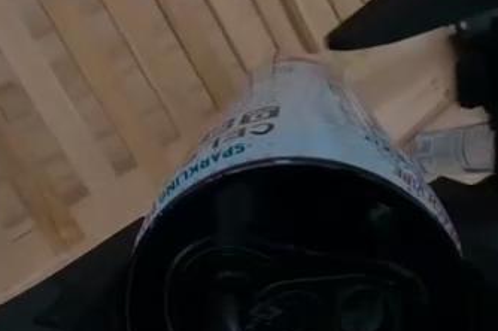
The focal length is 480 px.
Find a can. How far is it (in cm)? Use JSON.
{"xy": [297, 310], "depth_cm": 8.2}
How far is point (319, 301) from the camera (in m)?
0.082
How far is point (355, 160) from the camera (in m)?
0.080
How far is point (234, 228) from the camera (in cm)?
8.1
